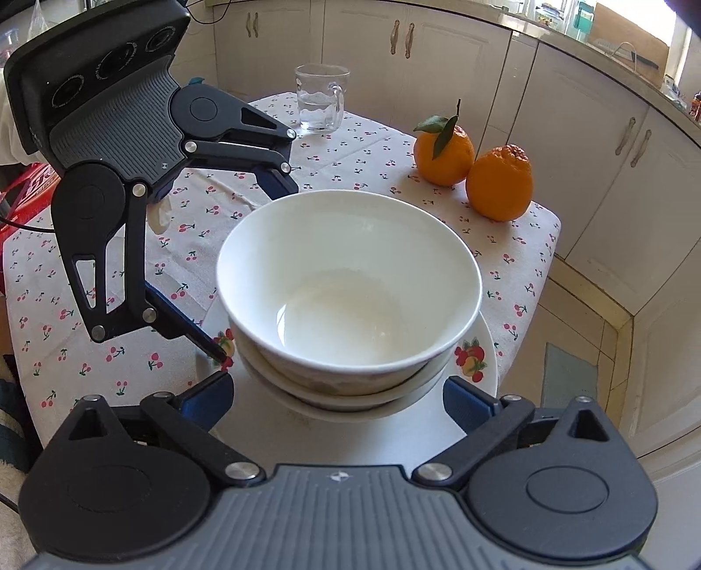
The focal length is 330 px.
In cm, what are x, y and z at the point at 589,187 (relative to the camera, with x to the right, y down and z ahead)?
(80.0, -36.5, 76.9)

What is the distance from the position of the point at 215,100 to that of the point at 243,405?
183 mm

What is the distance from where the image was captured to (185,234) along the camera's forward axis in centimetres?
29.0

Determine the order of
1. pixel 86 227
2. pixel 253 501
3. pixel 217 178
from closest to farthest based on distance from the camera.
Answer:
pixel 253 501 → pixel 86 227 → pixel 217 178

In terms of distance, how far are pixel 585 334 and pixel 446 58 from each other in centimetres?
106.0

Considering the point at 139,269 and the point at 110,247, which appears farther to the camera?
the point at 110,247

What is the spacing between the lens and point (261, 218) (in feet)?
0.427

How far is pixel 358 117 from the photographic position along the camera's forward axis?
481 mm

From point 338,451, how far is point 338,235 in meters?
0.119

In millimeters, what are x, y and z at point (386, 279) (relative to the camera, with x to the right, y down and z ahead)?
(21, -10, 147)

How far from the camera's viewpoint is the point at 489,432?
70mm

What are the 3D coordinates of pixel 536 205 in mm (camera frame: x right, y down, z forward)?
(271, -132, 378)

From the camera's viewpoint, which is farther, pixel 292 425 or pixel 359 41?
pixel 359 41

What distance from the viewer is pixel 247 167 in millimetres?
177

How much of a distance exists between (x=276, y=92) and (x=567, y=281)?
5.159 ft

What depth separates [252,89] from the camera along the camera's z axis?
1457 mm

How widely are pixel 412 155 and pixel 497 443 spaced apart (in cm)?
43.0

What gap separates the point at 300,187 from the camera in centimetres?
34.4

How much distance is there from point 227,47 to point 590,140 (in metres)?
1.797

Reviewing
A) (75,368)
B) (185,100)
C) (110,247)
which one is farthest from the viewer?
(110,247)

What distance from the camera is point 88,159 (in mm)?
108

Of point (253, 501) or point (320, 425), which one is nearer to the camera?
point (253, 501)

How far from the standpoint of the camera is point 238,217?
30.8 cm
